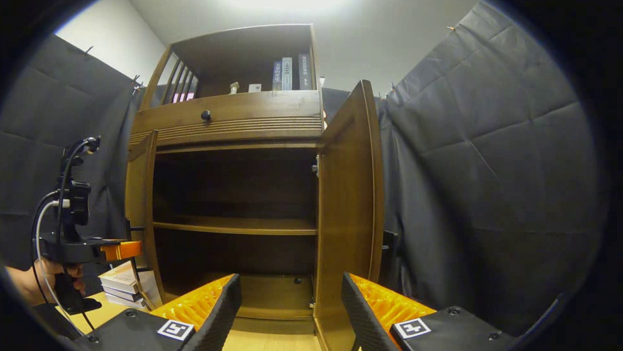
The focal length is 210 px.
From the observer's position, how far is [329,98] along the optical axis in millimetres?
1438

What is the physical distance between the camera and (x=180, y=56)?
64.3cm

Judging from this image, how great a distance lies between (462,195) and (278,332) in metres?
0.895

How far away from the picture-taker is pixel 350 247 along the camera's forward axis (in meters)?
0.233

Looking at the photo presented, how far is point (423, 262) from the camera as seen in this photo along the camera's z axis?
34.11 inches

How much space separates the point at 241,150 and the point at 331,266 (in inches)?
14.38

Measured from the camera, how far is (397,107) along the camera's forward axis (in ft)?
4.252

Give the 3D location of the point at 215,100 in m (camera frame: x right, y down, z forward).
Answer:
(-0.251, -0.236, 0.477)

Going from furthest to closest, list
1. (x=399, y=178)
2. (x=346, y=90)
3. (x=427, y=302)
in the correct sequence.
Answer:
(x=346, y=90) > (x=399, y=178) > (x=427, y=302)

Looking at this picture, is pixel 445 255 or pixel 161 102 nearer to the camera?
pixel 161 102

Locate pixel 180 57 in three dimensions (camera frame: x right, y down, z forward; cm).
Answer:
(-56.7, -63.2, 65.2)

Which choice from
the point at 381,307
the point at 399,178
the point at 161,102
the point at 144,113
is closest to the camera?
the point at 381,307

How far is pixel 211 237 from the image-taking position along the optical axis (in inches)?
31.46

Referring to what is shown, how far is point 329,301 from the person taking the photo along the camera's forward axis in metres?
0.320

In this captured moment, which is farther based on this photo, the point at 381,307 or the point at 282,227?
the point at 282,227

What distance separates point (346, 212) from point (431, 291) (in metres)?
0.956

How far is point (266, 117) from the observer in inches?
18.84

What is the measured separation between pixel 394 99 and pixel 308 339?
1.595 m

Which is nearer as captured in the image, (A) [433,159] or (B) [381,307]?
(B) [381,307]

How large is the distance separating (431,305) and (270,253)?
881mm

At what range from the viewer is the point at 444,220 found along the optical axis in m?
0.811

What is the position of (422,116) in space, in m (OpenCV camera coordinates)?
(0.631, -0.385, 0.999)

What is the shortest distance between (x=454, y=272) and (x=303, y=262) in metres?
0.718
